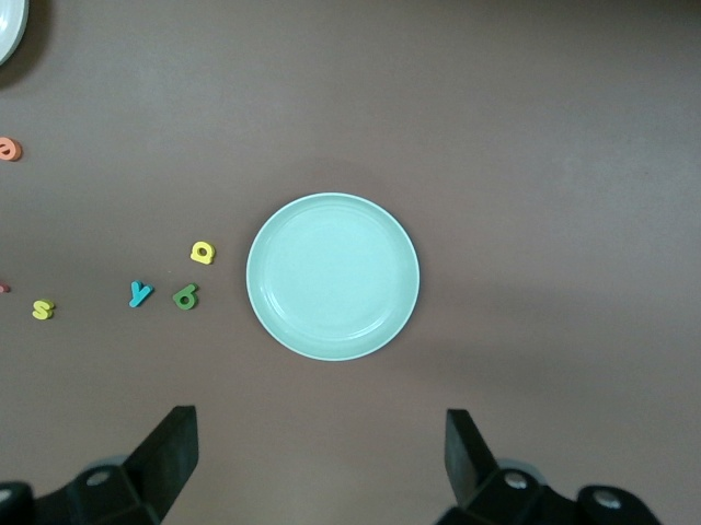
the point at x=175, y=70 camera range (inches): 18
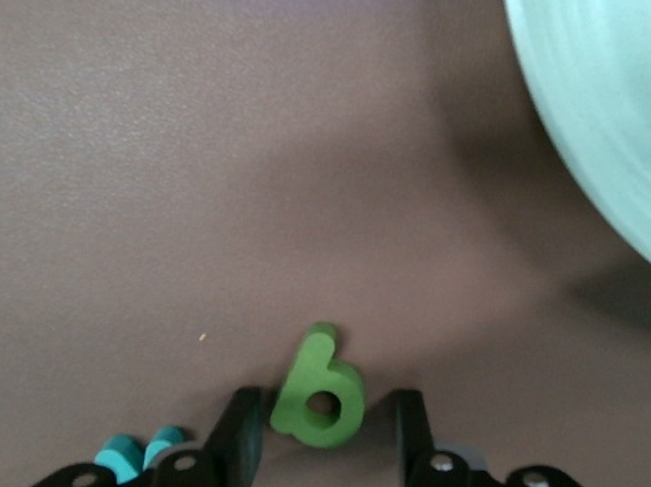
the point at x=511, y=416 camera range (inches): 6
